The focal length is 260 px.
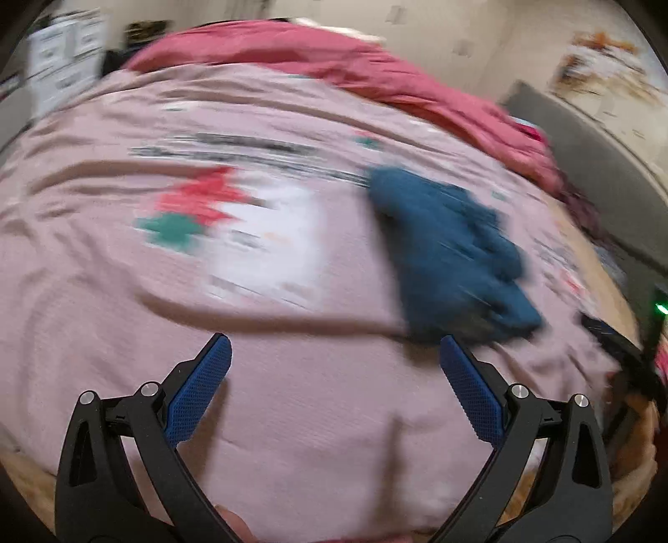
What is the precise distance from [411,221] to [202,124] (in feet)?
0.88

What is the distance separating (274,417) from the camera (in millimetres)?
117

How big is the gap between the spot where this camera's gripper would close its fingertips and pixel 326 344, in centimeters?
2.5

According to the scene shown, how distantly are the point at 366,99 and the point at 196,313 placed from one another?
776mm

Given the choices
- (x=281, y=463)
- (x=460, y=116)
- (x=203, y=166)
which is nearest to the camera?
(x=281, y=463)

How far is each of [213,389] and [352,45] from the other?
0.90 metres

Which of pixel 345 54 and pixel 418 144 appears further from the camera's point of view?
pixel 345 54

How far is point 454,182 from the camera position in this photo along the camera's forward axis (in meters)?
0.38

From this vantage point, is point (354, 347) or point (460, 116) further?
point (460, 116)

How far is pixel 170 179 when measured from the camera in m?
0.20

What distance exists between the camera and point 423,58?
1.90 m

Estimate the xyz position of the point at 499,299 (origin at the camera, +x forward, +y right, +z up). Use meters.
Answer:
(0.144, 0.111, -0.022)

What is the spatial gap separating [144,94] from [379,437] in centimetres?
53.6

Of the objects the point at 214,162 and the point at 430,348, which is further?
the point at 214,162

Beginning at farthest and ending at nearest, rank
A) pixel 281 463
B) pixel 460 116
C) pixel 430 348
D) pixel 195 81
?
pixel 460 116 → pixel 195 81 → pixel 430 348 → pixel 281 463

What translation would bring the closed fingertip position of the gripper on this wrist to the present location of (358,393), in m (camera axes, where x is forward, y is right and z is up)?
(0.008, 0.015, -0.040)

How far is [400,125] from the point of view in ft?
1.53

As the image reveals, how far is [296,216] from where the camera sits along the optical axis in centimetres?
21.7

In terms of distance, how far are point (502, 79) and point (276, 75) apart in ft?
9.05

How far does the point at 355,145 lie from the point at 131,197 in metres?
0.29

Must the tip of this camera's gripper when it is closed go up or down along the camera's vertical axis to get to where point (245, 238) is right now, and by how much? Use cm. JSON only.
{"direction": "up", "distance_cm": 5.5}

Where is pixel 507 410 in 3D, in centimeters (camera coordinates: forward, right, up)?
(5.9, 5.6, -4.6)

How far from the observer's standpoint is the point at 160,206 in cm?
17.6

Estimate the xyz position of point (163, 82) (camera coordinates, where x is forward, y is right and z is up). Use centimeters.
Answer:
(29.3, -30.5, 33.1)

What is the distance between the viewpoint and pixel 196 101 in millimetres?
310

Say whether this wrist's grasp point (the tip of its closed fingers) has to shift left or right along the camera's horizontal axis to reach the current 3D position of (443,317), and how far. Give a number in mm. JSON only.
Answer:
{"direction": "right", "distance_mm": 67}

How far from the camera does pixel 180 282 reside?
13.9 cm
